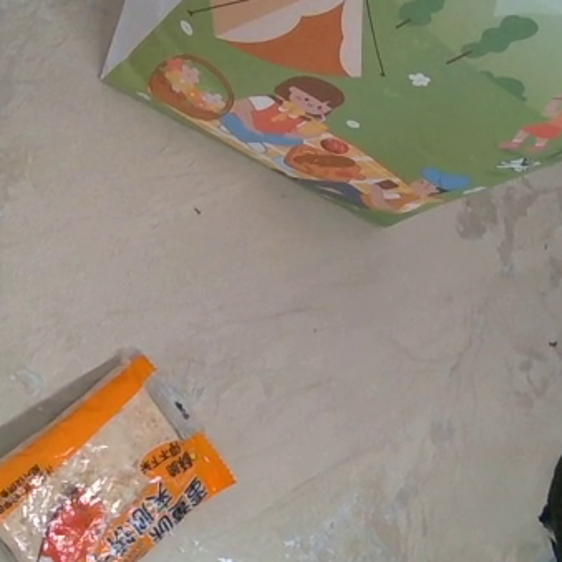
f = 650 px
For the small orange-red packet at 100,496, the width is 10 cm.
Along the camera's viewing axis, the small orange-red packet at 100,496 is 27 cm out.
